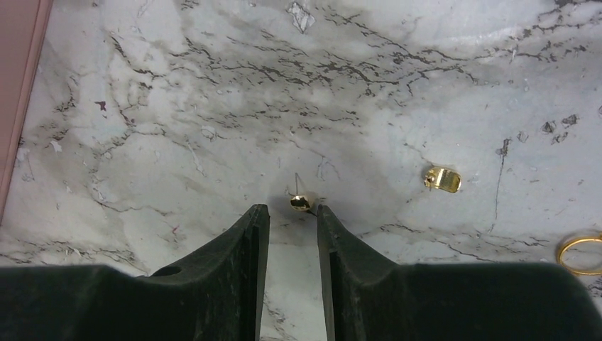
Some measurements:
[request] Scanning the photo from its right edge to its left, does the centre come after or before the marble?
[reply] Before
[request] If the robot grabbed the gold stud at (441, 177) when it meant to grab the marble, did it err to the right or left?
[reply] Right
